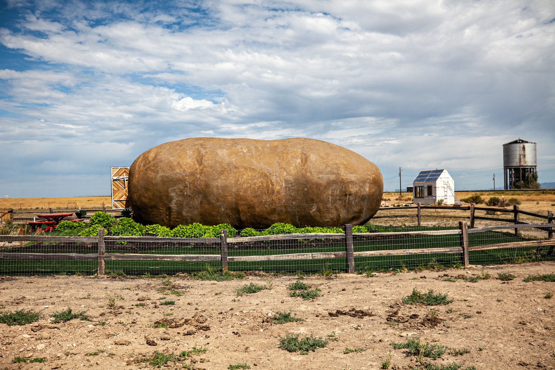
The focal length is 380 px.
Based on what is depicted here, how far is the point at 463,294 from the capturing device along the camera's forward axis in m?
7.07

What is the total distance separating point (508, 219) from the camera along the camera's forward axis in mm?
16328

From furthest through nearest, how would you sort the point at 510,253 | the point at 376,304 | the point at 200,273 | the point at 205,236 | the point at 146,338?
the point at 205,236, the point at 510,253, the point at 200,273, the point at 376,304, the point at 146,338

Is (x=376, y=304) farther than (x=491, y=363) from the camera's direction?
Yes

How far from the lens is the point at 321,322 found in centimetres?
582

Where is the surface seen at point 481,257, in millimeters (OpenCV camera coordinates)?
(5661, 2007, 10594)

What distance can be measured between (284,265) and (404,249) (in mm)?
3235

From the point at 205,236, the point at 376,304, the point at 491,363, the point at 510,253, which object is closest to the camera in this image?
the point at 491,363

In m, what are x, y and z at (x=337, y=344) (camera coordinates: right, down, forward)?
(0.79, 2.09, 5.02)

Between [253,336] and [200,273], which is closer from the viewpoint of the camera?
[253,336]

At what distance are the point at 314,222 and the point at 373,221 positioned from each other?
7.93m

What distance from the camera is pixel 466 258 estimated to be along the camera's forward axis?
31.1 ft

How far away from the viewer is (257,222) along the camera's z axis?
14.6m

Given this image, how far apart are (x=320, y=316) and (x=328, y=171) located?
885cm

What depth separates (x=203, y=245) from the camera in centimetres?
1280

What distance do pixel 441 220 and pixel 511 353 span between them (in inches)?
700

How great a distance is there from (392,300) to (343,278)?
192cm

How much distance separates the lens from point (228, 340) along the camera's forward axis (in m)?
5.21

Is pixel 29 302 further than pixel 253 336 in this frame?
Yes

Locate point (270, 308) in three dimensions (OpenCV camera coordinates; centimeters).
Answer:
(-12, 211, 652)

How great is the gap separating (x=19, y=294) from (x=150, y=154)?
337 inches

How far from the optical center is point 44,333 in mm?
5320

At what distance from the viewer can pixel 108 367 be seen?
4.42 metres
